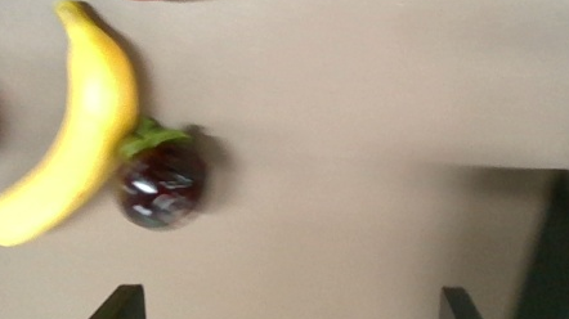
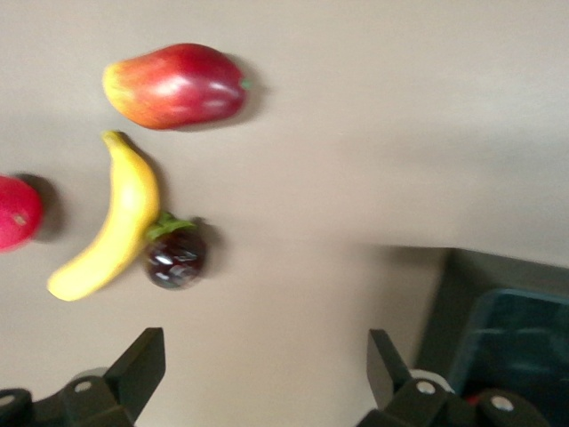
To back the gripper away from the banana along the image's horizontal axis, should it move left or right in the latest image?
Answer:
right
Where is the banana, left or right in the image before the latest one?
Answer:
left
